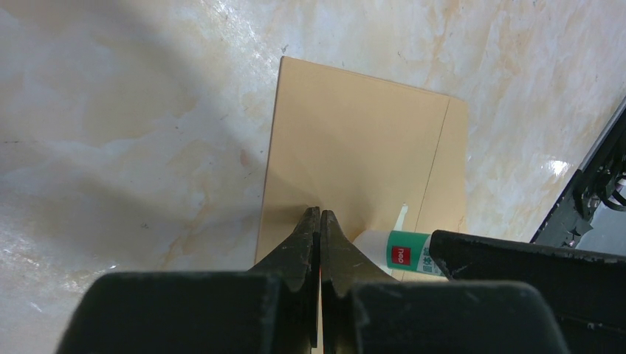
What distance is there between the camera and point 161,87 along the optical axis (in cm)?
10.2

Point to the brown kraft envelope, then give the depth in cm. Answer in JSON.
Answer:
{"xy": [354, 140], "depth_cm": 15.2}

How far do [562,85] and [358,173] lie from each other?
8.83 inches

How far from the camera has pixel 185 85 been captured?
10.6 centimetres

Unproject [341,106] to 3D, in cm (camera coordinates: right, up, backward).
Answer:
(1.0, 3.2, -14.3)

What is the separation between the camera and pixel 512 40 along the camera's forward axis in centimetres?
20.4

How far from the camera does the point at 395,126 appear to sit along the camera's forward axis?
165 millimetres

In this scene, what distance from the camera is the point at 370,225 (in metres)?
0.18

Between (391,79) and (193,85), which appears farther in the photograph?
(391,79)

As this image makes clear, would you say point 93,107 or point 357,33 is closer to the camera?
point 93,107

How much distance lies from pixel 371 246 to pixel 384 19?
0.11m

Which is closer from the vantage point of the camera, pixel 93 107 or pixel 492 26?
pixel 93 107

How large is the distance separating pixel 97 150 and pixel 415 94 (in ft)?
0.47

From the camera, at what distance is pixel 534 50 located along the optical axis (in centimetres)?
22.3

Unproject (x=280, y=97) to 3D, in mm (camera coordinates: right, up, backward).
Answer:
(-15, 31, -125)

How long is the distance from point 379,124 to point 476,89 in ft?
0.28

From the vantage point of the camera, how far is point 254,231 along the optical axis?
0.14 metres

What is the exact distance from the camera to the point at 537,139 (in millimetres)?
267
